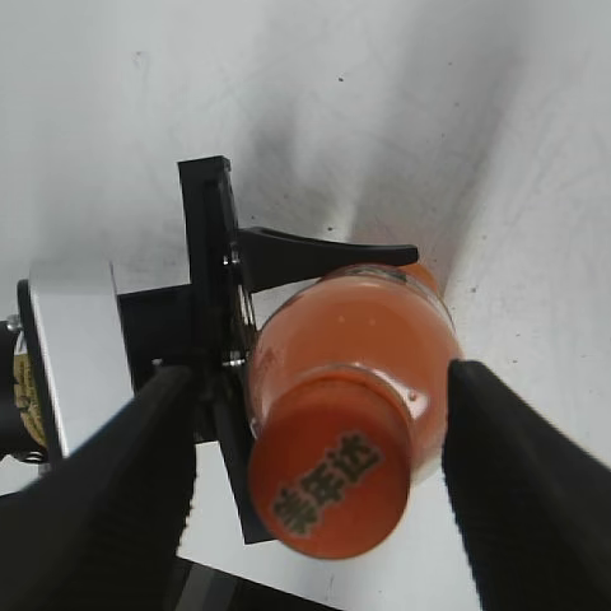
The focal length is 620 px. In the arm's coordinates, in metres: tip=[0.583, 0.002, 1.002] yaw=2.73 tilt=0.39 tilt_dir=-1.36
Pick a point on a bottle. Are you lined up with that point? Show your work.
Bottle: pixel (351, 359)
Where the gripper would land: (321, 413)
Offset right in the picture: about 0.002 m
Offset up in the picture: about 0.005 m
Picture right, in the arm's axes = (cos(yaw), sin(yaw)) = (cos(2.73), sin(2.73)) = (-0.916, 0.400)
Picture up, in the arm's axes = (-sin(yaw), cos(yaw)) = (-0.400, -0.916)
Move = offset right * picture right + offset up * picture up = 0.002 * (-0.916, 0.400) + 0.005 * (-0.400, -0.916) = (-0.004, -0.004) m
Goal = tip + move = (0.583, 0.002) + (-0.004, -0.004) = (0.579, -0.002) m
Distance to move = sqrt((-0.004)^2 + (-0.004)^2) = 0.006 m
Lined up (within 0.02 m)? 0.006 < 0.02, so yes
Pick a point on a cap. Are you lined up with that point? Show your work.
Cap: pixel (331, 467)
Where the gripper would land: (321, 413)
Offset right in the picture: about 0.005 m
Offset up in the picture: about -0.006 m
Picture right, in the arm's axes = (cos(yaw), sin(yaw)) = (cos(2.73), sin(2.73)) = (-0.916, 0.400)
Picture up, in the arm's axes = (-sin(yaw), cos(yaw)) = (-0.400, -0.916)
Move = offset right * picture right + offset up * picture up = 0.005 * (-0.916, 0.400) + (-0.006) * (-0.400, -0.916) = (-0.002, 0.007) m
Goal = tip + move = (0.583, 0.002) + (-0.002, 0.007) = (0.581, 0.009) m
Distance to move = sqrt((-0.002)^2 + 0.007^2) = 0.007 m
Lined up (within 0.02 m)? 0.007 < 0.02, so yes
